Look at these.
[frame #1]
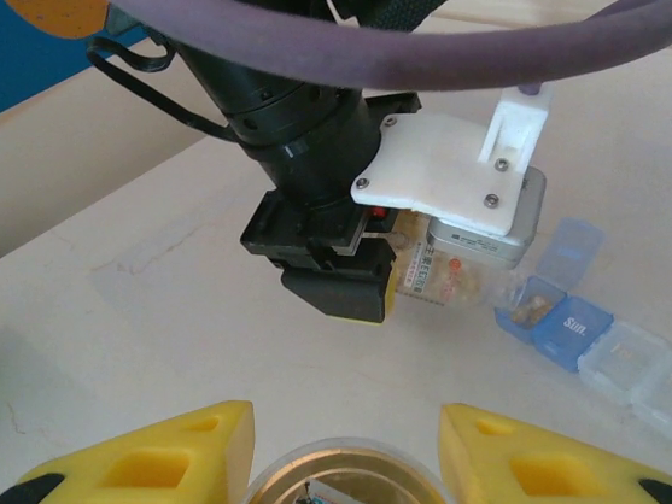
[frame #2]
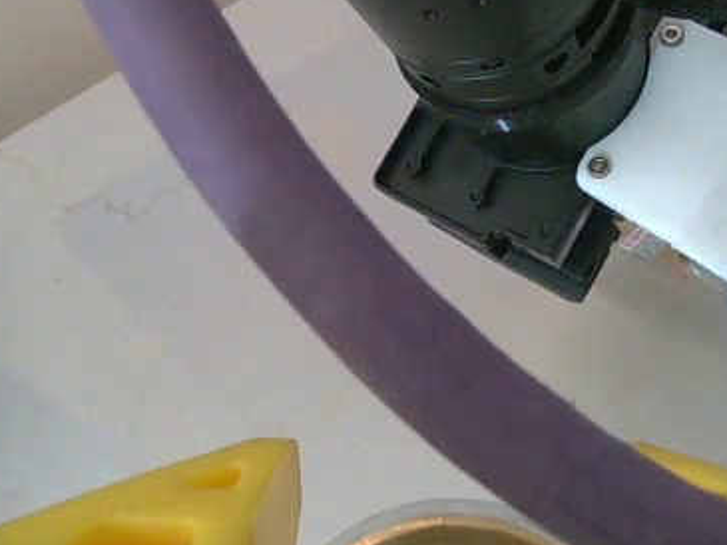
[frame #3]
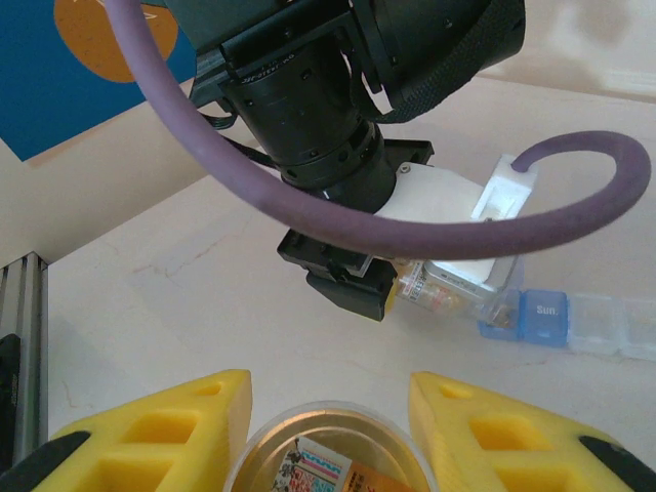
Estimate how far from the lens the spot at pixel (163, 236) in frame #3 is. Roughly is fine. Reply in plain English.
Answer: It's 0.56 m away.
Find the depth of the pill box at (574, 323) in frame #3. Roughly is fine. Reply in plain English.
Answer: Roughly 0.26 m from the viewpoint.
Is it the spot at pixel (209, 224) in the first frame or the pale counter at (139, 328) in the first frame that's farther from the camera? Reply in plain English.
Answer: Farther: the spot at pixel (209, 224) in the first frame
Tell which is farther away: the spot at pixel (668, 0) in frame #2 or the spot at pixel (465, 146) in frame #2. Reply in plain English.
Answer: Farther: the spot at pixel (465, 146) in frame #2
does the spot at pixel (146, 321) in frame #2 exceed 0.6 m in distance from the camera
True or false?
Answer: False
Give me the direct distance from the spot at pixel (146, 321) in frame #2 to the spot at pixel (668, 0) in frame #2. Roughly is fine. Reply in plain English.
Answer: Best guess: 0.34 m.
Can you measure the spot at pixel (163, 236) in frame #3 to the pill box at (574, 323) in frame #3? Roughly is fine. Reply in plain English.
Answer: 0.49 m or so.
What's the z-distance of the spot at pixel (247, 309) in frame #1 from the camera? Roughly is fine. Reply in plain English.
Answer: The depth is 0.39 m.
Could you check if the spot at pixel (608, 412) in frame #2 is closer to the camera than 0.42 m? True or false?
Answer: True
